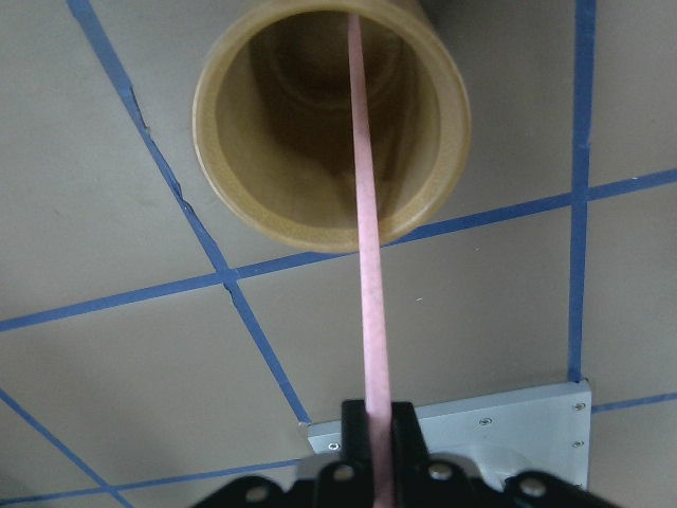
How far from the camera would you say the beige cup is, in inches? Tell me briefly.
The camera is 8.5 in from the beige cup.
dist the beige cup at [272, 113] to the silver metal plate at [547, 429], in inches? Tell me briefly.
About 15.1 in, straight-line.
